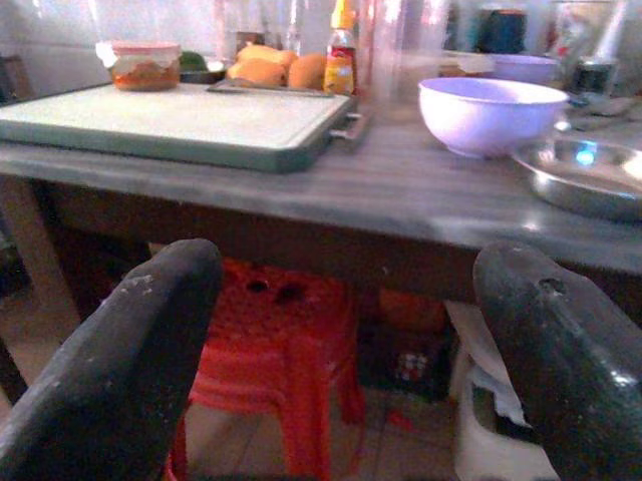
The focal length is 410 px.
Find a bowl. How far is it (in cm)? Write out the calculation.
Pixel: (483, 117)
Endpoints: (421, 113), (553, 123)
Size in pixels = sqrt((553 - 421)**2 + (123 - 113)**2) = 132 px
Actual size ~ 12.6 cm
Depth = focal length * actual size / size in pixels = 410 * 12.6 / 132 = 39.1 cm
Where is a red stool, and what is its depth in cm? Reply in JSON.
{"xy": [282, 341], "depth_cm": 57.5}
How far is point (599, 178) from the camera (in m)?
0.354
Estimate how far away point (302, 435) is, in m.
0.623
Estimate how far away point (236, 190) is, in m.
0.339
